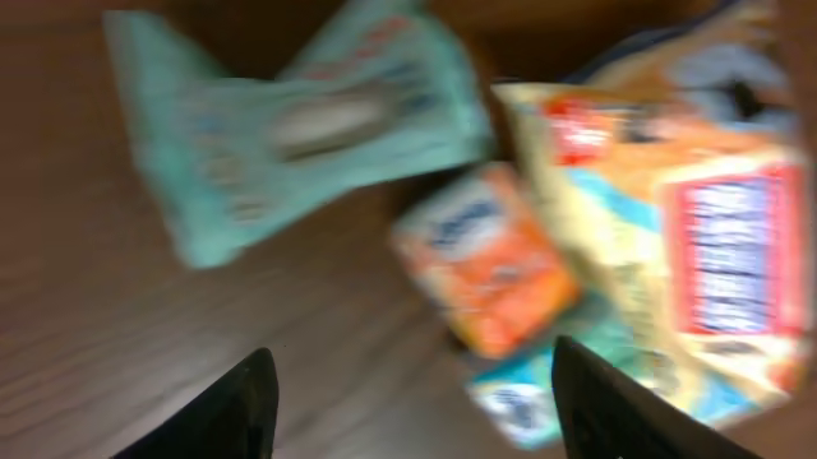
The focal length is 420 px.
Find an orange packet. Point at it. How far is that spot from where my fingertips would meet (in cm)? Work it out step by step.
Where the fingertips would meet: pixel (403, 379), depth ≈ 9.5 cm
Orange packet: pixel (483, 262), depth ≈ 17.8 cm
Ahead = object depth - fingertip depth = 17.8 - 9.5 = 8.3 cm
Right of the fingertips ≈ 3.4 cm
Down from the fingertips ≈ -2.0 cm
Distance = sqrt(ahead^2 + right^2 + down^2) = sqrt(8.3^2 + 3.4^2 + (-2.0)^2) = 9.2 cm
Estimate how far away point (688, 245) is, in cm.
18.2
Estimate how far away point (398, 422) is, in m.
0.209
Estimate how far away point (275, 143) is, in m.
0.136
